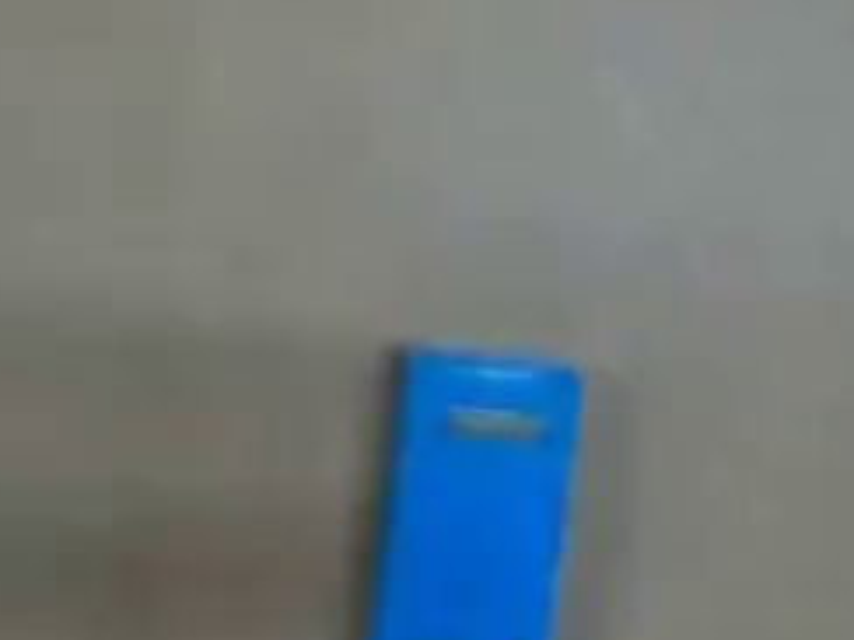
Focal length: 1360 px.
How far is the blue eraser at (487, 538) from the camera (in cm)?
39.6
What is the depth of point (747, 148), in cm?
43.0
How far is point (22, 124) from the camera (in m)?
0.426
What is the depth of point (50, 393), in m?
0.426
